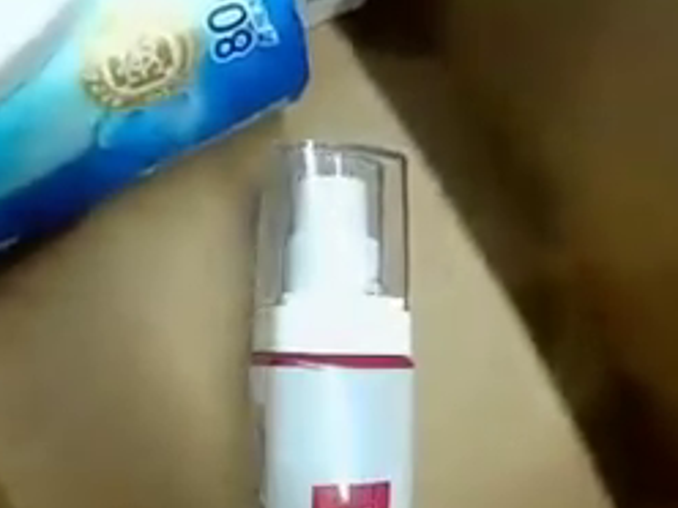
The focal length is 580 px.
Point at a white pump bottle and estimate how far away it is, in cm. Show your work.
Pixel: (329, 457)
Edge pixels: (258, 439), (414, 439)
Size in pixels = 414 - 258 = 156 px
Real size: about 2.8 cm
Depth = focal length * real size / size in pixels = 580 * 2.8 / 156 = 10.4 cm
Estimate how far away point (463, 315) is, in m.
0.133
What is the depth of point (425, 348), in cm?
13.1
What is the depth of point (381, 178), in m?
0.107
